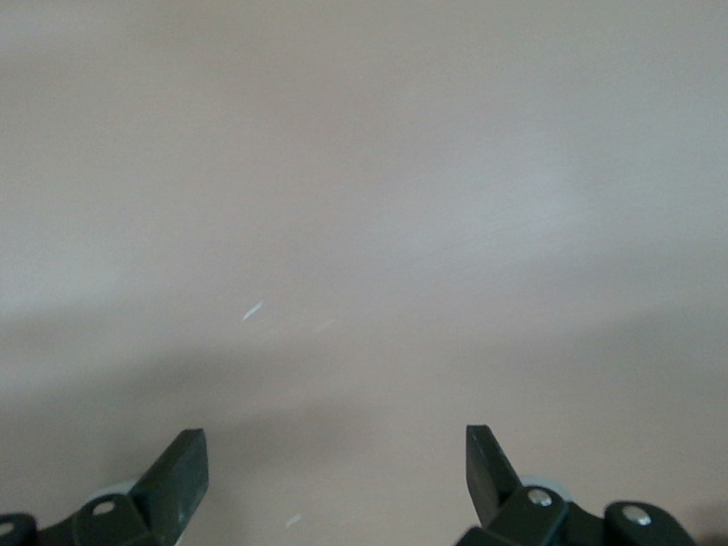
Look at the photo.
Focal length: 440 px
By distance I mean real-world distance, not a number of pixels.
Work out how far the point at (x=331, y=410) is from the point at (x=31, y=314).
About 26.8 cm.
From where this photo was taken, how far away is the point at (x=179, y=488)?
About 12.6 cm.
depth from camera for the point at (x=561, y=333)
About 39.3 cm.
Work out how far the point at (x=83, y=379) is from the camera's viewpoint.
About 37.1 cm.
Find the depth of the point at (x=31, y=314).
About 37.0 cm.
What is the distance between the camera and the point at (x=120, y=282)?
About 37.4 cm.
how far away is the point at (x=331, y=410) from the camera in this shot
About 38.2 cm.
